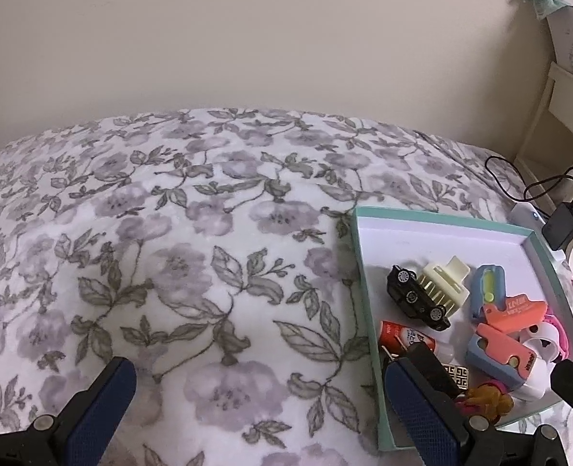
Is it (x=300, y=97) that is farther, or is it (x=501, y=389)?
(x=300, y=97)

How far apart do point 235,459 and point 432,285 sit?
0.222 metres

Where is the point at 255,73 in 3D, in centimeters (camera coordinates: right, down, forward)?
(-5.1, -30.6, 50.5)

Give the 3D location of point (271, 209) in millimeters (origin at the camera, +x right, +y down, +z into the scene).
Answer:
(-16, -26, 338)

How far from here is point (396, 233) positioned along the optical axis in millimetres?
323

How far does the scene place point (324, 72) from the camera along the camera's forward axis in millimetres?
500

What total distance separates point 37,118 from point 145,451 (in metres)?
0.807

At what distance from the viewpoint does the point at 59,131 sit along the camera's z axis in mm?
522

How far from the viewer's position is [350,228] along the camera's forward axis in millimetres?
325

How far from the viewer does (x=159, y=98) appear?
53.3 centimetres

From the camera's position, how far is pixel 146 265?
0.276 meters

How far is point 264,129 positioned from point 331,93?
167 millimetres

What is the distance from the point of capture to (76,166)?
407 millimetres

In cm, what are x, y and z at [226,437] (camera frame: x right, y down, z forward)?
(-4.2, 14.7, 17.4)

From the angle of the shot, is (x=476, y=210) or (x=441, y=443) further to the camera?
(x=476, y=210)

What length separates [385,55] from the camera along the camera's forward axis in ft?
1.542

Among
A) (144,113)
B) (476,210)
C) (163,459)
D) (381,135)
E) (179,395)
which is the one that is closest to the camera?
(163,459)

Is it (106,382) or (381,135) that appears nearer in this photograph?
(106,382)

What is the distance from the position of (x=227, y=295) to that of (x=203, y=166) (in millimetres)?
196

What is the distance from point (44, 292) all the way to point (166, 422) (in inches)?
8.13

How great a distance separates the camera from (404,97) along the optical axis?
0.521 meters

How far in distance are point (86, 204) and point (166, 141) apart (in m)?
0.175

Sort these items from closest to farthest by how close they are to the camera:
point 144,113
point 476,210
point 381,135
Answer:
point 476,210
point 381,135
point 144,113
